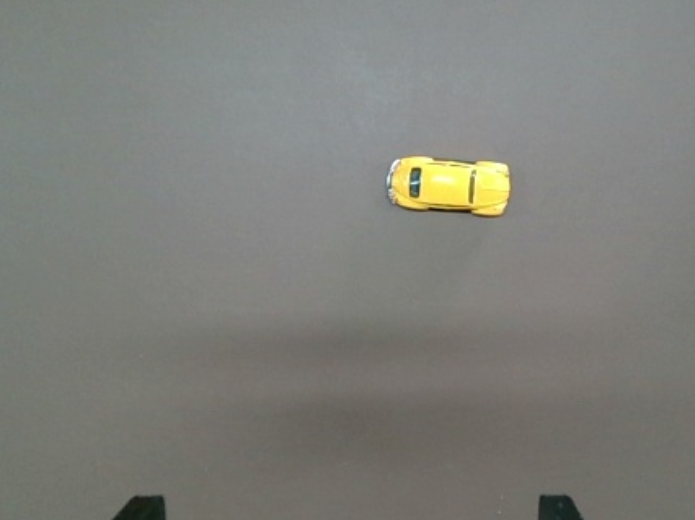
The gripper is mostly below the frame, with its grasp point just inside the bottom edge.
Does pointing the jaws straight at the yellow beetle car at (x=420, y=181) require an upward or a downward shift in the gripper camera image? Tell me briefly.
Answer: Needs to go up.
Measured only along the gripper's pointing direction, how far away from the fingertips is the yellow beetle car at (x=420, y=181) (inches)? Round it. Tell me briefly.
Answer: 16 inches more.
